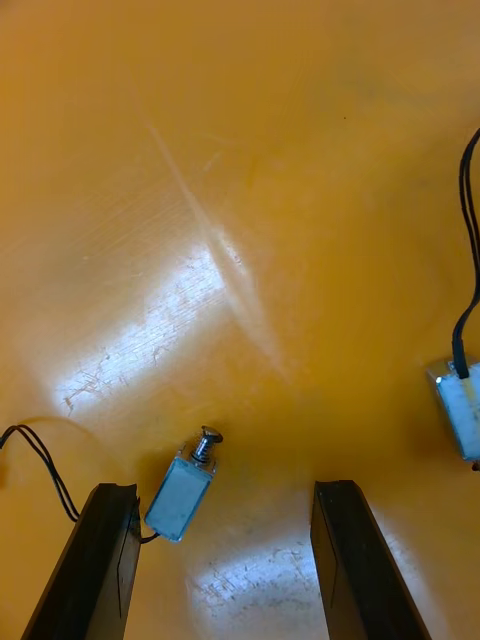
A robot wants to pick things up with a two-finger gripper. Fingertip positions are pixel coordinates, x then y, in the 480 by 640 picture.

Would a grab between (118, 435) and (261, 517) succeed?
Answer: Yes

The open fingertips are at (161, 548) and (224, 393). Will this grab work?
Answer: Yes

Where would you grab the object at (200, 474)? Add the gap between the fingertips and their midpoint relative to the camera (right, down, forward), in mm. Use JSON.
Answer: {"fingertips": [[135, 444], [245, 504]], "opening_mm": 34, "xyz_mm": [-11, 44, 106]}

